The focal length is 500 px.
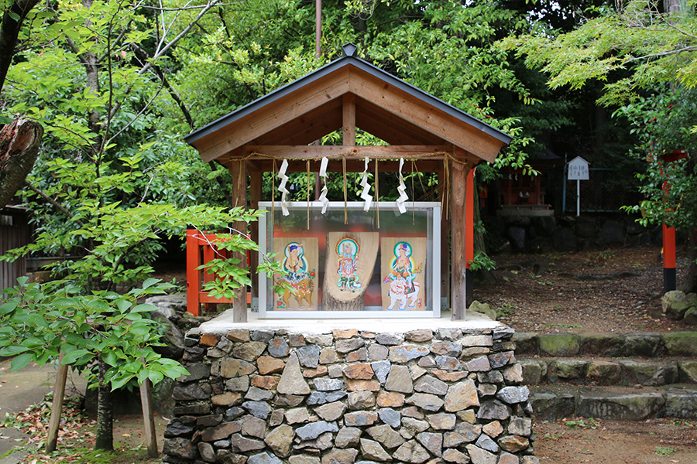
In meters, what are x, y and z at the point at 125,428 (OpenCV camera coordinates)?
(-2.90, 2.55, 6.49)

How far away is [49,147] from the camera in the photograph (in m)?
6.75

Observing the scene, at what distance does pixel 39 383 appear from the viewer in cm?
766

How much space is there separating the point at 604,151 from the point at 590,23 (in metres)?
9.82

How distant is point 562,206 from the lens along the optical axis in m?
17.5

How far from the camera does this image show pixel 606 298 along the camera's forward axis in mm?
10383

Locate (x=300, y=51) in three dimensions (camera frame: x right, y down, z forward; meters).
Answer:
(-0.82, -3.12, 8.62)

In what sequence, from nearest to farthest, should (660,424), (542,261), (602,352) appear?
(660,424) < (602,352) < (542,261)

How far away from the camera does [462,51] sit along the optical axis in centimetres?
831

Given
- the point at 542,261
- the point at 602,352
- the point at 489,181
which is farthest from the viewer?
the point at 542,261

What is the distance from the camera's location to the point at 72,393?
7250mm

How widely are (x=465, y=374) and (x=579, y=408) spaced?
3.01 metres

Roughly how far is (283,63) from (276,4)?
186cm

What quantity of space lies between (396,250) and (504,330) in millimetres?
1340

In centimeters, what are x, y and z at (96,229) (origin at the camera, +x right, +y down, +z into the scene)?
(-210, -2, 417)

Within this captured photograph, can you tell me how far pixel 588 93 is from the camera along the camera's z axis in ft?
54.5

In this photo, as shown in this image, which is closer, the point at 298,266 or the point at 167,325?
the point at 298,266

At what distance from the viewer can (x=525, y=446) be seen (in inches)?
185

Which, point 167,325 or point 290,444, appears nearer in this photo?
point 290,444

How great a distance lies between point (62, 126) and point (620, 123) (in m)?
16.4

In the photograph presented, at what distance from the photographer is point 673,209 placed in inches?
318

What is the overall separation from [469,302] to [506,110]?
15.1 feet

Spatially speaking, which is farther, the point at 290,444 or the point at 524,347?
the point at 524,347
